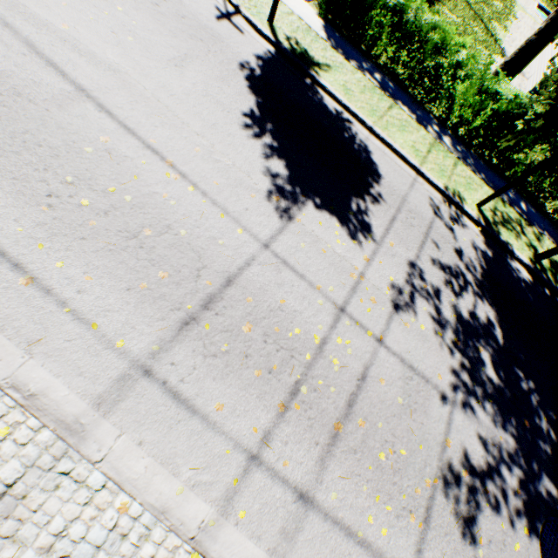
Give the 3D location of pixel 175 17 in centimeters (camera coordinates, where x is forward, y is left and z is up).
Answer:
(661, 245, 619)

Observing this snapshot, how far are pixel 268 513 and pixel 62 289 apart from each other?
3.78m

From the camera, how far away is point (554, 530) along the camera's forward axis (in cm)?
487

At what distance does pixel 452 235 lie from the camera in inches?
289

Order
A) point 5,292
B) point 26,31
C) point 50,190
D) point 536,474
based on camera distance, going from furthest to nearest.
point 536,474 → point 26,31 → point 50,190 → point 5,292

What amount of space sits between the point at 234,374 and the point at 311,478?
172 cm

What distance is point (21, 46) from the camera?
4730 millimetres

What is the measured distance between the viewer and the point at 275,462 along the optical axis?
12.0 ft

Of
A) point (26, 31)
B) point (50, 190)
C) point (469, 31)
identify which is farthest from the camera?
point (469, 31)

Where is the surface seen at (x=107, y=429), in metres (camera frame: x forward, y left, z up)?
(3.15, 1.94, -1.70)

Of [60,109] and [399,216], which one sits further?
[399,216]

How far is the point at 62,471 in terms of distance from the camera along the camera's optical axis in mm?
2885

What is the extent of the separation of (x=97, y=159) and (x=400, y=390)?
629cm

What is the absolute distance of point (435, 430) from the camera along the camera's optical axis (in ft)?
15.7

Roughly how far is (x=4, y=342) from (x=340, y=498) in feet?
15.0

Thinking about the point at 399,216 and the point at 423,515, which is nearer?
the point at 423,515

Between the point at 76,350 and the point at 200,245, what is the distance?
2.15 meters

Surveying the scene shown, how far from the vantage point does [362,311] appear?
5203mm

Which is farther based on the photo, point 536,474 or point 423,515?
point 536,474

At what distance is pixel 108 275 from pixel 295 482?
372cm

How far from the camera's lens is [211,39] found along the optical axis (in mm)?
6809

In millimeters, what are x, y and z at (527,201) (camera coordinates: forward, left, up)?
(9703, -8657, 2684)

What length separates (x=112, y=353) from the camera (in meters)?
3.47
